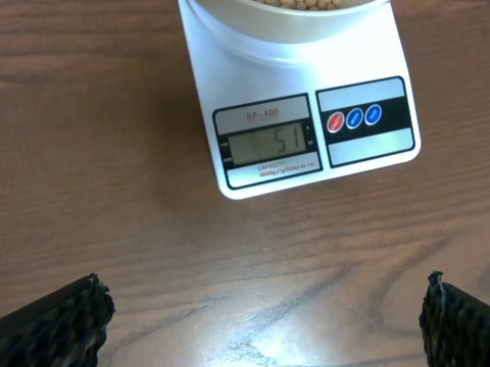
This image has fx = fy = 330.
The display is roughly 2 cm across.
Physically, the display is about 5 cm in length.
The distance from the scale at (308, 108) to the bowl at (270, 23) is 8 cm.
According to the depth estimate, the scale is 23 cm from the camera.
